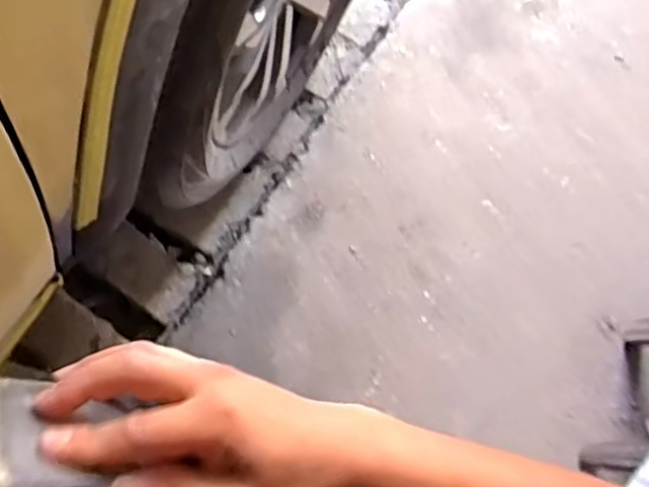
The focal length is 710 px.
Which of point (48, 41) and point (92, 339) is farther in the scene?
point (92, 339)

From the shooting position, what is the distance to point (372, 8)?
144.0 cm

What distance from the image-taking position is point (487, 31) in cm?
144.4

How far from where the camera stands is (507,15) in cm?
144.6

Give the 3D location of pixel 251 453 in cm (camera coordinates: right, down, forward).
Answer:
(-3.3, 9.4, 31.5)

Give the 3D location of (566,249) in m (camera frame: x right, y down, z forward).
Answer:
(0.412, 0.012, 1.311)

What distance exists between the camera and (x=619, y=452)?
3.667 ft

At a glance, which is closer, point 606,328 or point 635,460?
point 635,460

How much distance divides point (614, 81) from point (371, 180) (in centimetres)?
50.9

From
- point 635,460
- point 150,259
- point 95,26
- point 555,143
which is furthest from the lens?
point 555,143

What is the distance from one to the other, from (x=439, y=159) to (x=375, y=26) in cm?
30.9

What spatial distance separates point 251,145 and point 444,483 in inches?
34.83

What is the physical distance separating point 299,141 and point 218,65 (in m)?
0.58

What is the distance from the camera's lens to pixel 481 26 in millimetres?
1442

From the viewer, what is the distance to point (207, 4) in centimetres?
68.9

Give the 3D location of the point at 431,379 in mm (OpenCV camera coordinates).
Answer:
(170, 223, 1195)

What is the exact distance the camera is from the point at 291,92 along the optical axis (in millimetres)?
1274

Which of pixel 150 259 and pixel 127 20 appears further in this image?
pixel 150 259

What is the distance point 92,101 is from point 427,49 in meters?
0.99

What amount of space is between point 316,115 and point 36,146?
0.89 metres

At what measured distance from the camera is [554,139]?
137.0 centimetres

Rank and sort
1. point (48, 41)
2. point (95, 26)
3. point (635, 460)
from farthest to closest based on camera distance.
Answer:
1. point (635, 460)
2. point (95, 26)
3. point (48, 41)

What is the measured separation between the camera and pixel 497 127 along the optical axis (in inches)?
53.19
